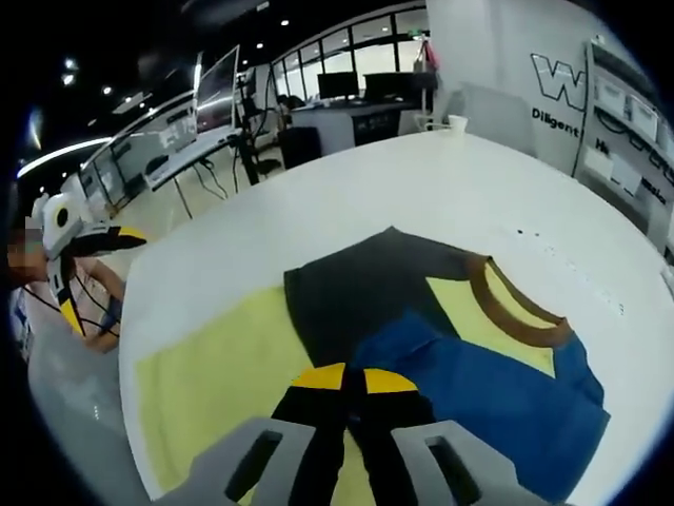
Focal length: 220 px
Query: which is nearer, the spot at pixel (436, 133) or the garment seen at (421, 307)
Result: the garment seen at (421, 307)
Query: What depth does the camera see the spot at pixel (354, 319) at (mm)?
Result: approx. 187 mm
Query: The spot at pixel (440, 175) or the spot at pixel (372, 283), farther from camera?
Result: the spot at pixel (440, 175)
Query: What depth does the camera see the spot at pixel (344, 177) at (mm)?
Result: approx. 416 mm
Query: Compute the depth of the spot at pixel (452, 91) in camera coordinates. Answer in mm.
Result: approx. 1585 mm
